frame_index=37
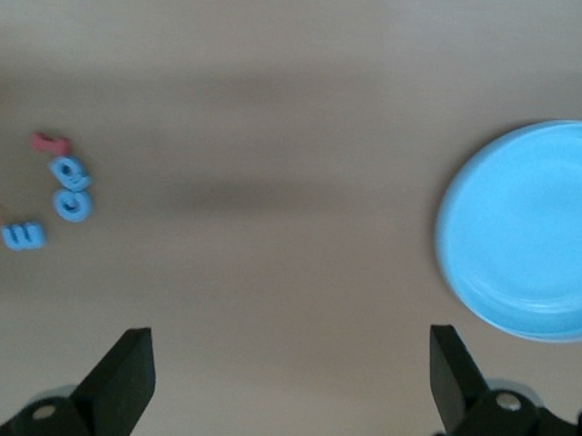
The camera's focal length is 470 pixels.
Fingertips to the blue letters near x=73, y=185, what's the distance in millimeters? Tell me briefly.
Roughly 352 millimetres.

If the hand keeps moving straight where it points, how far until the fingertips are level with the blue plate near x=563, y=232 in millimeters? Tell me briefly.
Roughly 240 millimetres.

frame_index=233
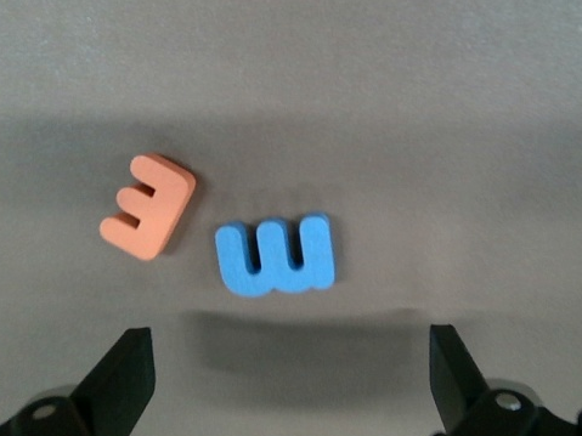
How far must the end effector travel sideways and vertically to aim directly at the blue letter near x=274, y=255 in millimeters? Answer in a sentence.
The offset is 5 millimetres to the left and 33 millimetres up.

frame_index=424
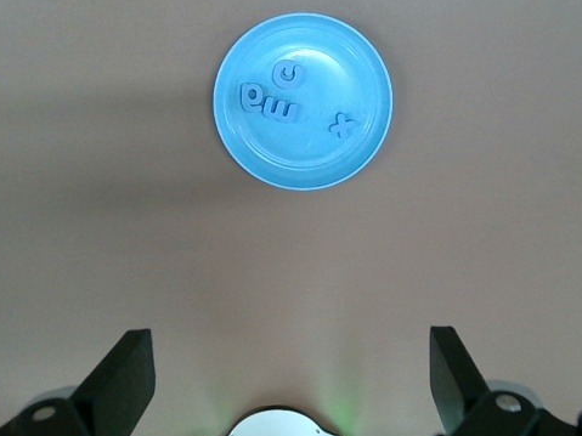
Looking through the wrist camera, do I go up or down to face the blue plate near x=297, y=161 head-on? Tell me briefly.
Up from the camera's view.

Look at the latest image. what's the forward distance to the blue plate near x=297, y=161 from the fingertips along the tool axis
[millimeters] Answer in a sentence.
I'd say 394 millimetres.

